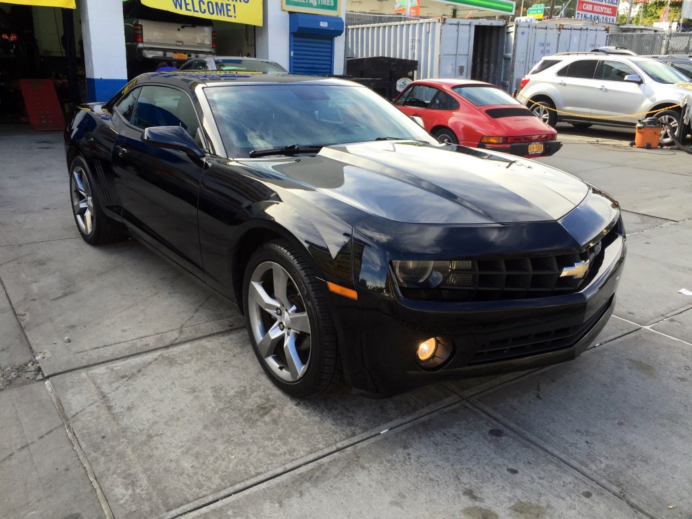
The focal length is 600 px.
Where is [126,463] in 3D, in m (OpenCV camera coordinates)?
(-0.92, 0.85, 2.51)

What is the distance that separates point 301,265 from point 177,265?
1.47 metres

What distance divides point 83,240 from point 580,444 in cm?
449

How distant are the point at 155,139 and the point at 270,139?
657mm

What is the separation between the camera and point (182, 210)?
3.55 metres

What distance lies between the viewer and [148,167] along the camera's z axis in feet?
12.9

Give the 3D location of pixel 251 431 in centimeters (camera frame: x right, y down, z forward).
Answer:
(-43, 78, 273)

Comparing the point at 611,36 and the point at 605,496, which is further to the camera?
the point at 611,36

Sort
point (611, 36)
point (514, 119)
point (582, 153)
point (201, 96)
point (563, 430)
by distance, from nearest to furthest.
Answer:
1. point (563, 430)
2. point (201, 96)
3. point (514, 119)
4. point (582, 153)
5. point (611, 36)

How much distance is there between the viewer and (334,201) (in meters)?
2.69

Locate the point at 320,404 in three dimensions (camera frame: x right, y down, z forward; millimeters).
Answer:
(-124, 707, 2941)

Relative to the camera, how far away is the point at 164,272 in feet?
15.5

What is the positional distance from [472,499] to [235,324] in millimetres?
1997

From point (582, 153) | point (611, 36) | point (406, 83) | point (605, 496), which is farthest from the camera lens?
point (611, 36)

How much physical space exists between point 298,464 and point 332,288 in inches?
29.5

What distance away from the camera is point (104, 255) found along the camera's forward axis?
5.07 metres

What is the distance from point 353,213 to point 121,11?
1204cm

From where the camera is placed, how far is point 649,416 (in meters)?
2.88

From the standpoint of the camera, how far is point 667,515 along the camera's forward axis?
2.26 meters

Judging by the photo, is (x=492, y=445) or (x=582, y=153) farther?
(x=582, y=153)

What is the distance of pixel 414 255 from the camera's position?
93.4 inches

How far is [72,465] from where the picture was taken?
2498 millimetres

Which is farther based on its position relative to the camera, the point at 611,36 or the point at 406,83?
the point at 611,36
